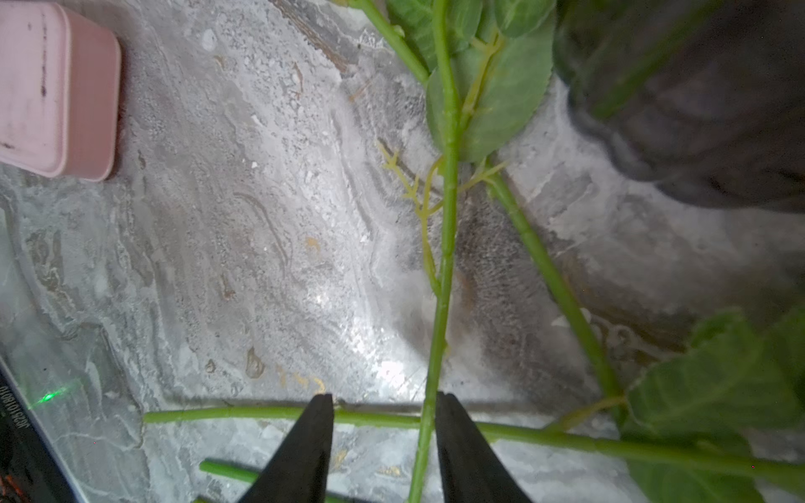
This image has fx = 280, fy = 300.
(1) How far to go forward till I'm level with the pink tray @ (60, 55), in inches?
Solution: 4.5 inches or so.
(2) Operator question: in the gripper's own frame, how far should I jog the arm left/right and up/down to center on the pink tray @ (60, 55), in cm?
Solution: Go 17.8 centimeters to the left and 10.7 centimeters up.
